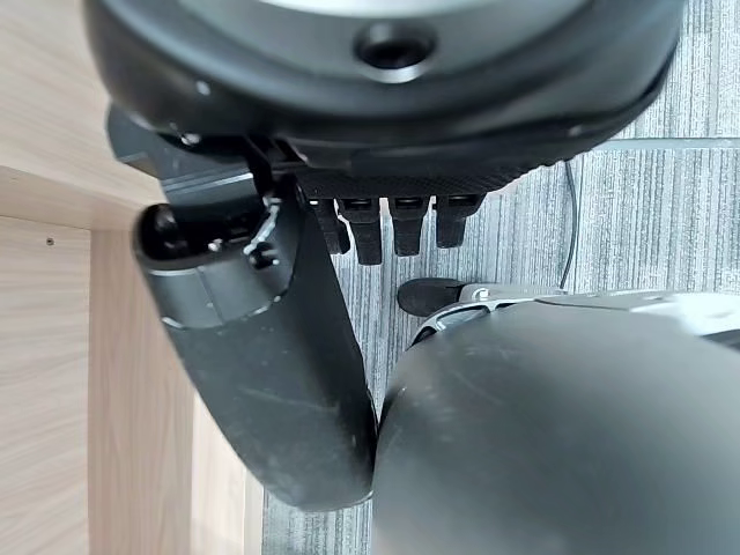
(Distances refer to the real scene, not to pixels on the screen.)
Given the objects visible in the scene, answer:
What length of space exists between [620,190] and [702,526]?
613 millimetres

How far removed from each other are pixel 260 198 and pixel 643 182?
2.100ft

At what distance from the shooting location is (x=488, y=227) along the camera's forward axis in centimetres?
55.4

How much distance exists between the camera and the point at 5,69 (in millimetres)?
151

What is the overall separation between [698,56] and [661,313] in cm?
67.7

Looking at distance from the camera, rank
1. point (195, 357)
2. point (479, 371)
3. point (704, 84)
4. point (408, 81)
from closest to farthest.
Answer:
point (408, 81) < point (195, 357) < point (479, 371) < point (704, 84)

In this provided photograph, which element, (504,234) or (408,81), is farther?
(504,234)

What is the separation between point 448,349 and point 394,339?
0.48 metres

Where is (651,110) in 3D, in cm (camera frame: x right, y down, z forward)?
(41.8, -26.5, 51.6)

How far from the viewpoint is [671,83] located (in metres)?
0.51

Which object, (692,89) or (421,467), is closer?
(421,467)

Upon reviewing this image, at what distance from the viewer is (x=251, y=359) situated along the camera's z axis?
0.07 metres

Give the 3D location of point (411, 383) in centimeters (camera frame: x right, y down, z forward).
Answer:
(1.2, 2.7, 10.1)

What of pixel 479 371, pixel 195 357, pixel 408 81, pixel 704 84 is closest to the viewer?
pixel 408 81

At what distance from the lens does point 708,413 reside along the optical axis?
5.6 cm

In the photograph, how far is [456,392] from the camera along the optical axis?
90mm

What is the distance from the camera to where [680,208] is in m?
0.51

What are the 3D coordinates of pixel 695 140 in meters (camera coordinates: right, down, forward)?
(0.478, -0.218, 0.508)

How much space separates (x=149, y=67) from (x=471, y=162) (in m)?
0.05

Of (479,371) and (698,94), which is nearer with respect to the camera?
(479,371)

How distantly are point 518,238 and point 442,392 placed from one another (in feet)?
1.69

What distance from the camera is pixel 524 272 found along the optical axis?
0.55 metres

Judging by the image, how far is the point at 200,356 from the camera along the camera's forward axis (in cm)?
6.6
